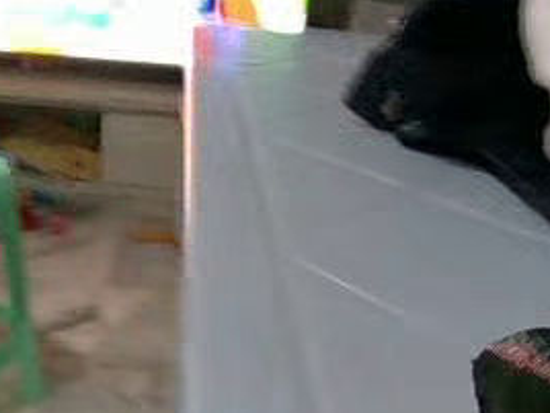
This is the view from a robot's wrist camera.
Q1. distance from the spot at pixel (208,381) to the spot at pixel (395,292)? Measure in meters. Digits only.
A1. 0.09

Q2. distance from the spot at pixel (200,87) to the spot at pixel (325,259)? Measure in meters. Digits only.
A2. 0.26

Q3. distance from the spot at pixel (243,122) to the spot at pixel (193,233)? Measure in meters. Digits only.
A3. 0.16

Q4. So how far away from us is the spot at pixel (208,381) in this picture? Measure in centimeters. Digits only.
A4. 21

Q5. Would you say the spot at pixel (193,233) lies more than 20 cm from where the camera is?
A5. Yes

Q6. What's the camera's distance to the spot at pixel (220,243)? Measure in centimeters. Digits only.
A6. 30

